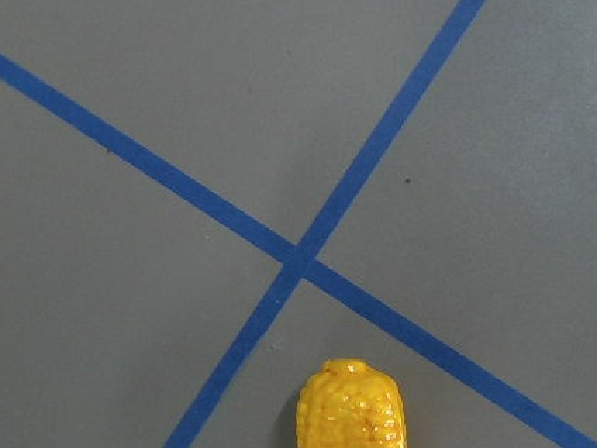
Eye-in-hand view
Out of the spot at (26, 121) and the spot at (579, 379), the one further from the camera is the spot at (26, 121).
The spot at (88, 341) is at a depth of 302 mm.
The distance between the lens and the spot at (352, 3) is 301 mm.
